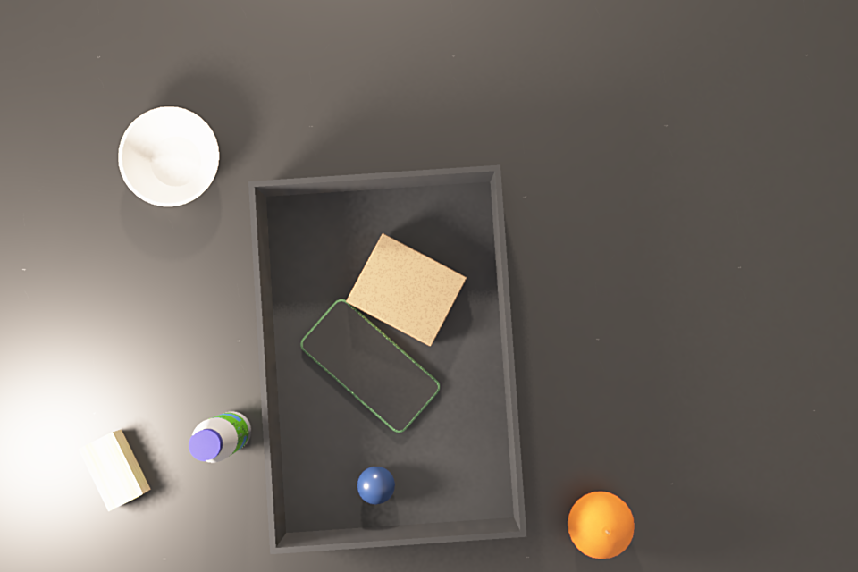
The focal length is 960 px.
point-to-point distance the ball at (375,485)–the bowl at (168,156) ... 43 centimeters
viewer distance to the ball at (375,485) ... 100 centimeters
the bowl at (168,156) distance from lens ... 106 centimeters
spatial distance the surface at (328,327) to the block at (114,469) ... 27 centimeters
